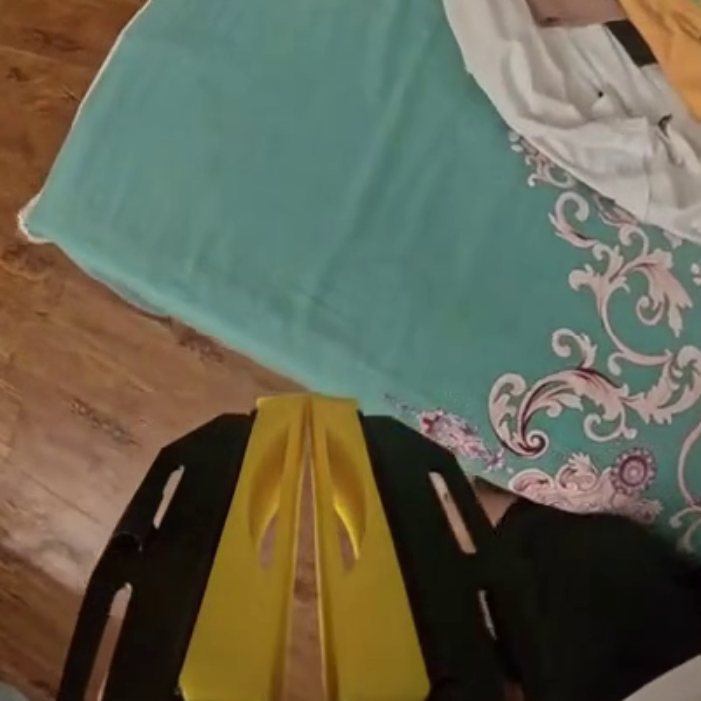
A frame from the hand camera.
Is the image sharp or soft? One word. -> Soft
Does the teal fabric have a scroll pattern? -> Yes, pinkish-white scrolls
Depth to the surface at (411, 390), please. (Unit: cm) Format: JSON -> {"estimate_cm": 50.1}
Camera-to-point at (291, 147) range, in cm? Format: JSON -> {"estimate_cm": 48.1}
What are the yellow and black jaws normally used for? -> Gripping and picking up objects
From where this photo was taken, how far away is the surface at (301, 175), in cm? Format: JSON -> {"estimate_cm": 48.3}
